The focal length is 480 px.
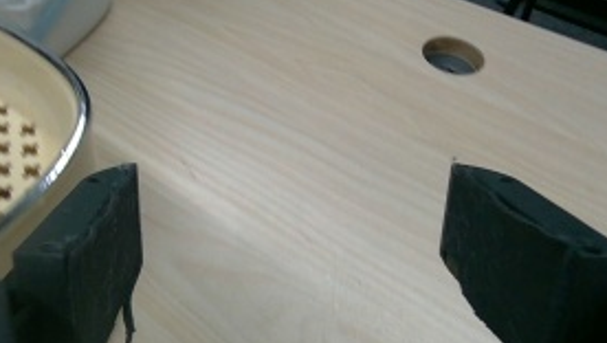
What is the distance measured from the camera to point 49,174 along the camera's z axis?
136 millimetres

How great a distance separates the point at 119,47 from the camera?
1.217 ft

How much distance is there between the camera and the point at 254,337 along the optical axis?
0.24 metres

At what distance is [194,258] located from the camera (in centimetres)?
26.6

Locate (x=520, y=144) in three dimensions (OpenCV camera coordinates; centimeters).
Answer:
(14.8, -1.9, 34.6)

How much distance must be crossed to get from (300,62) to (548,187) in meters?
0.19

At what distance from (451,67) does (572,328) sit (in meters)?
0.36

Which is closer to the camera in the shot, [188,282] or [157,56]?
[188,282]

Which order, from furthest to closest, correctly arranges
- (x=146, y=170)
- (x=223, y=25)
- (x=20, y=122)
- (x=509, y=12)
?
(x=509, y=12) > (x=223, y=25) > (x=146, y=170) > (x=20, y=122)

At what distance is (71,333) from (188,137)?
0.26m

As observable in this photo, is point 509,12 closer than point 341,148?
No

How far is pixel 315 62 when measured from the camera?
38.1cm

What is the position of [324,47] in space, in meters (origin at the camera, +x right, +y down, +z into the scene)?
(0.016, -0.102, 0.394)

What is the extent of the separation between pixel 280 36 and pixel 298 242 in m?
0.20

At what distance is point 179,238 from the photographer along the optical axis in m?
0.27

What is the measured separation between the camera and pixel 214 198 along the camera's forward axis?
292 millimetres

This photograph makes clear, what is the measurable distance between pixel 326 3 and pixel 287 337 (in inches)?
11.98

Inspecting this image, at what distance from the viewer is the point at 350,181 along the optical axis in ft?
1.02

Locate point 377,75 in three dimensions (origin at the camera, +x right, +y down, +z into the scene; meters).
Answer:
(0.056, -0.074, 0.377)

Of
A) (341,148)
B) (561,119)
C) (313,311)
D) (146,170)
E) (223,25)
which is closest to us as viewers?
(313,311)

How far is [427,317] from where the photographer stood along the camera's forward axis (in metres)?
0.26

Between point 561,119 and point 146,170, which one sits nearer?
point 146,170

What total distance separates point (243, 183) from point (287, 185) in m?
0.03
